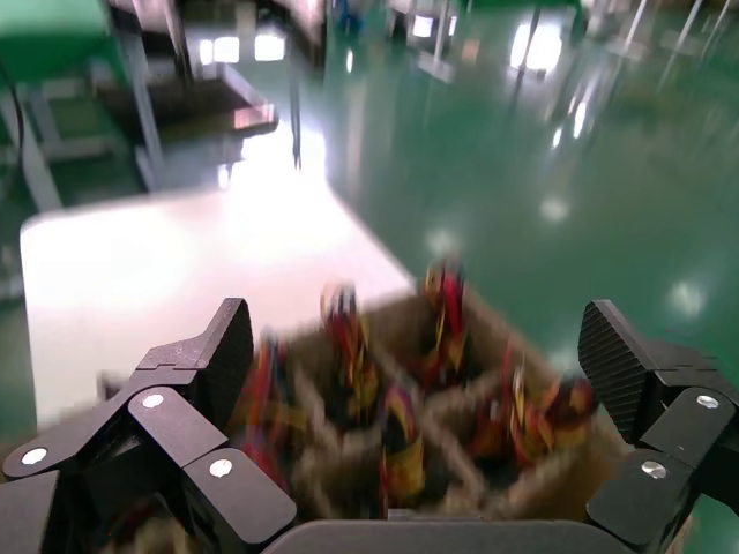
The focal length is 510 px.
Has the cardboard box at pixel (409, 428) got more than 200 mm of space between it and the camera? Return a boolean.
True

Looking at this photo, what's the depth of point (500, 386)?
Roughly 39.7 cm

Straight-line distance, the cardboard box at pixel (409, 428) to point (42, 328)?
Roughly 58.2 cm

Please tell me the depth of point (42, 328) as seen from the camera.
Roughly 67.8 cm

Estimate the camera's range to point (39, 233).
Roughly 83.9 cm

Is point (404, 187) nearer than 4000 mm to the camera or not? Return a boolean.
True

